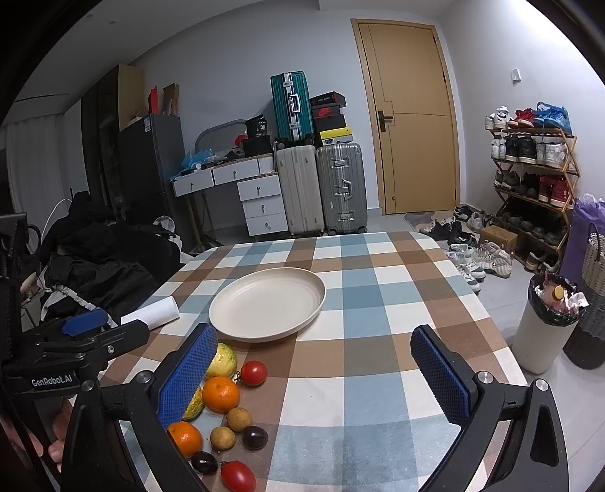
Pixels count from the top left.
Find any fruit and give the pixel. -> 221,394
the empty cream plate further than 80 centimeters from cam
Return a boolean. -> False
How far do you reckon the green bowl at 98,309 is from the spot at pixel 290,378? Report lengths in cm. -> Not visible.
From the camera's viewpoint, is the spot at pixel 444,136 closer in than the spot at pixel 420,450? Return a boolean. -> False
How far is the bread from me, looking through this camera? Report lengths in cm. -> No bread visible.
